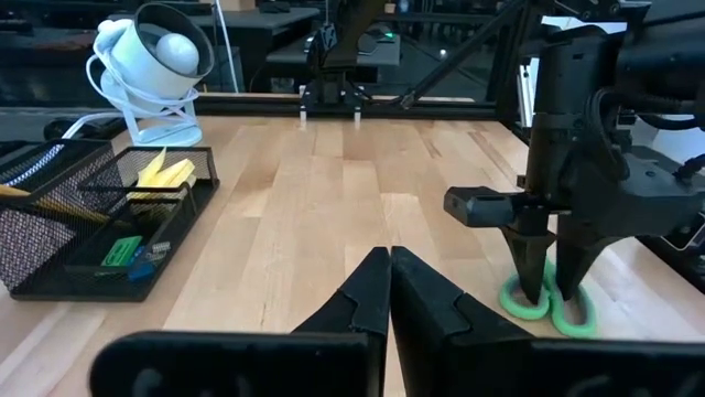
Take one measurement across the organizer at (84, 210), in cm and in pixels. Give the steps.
Real size ≈ 14.3 cm
Edges: (109, 143), (109, 300)
Size in the image = 300 - 143 = 157 px
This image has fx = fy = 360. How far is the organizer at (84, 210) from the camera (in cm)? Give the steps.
Distance = focal length · real size / size in the image = 360 · 14.3 / 157 = 32.8 cm
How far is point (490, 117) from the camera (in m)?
0.750
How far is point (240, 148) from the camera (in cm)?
58.1
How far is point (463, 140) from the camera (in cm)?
65.0
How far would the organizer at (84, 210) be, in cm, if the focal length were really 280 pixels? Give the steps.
Distance = focal length · real size / size in the image = 280 · 14.3 / 157 = 25.5 cm
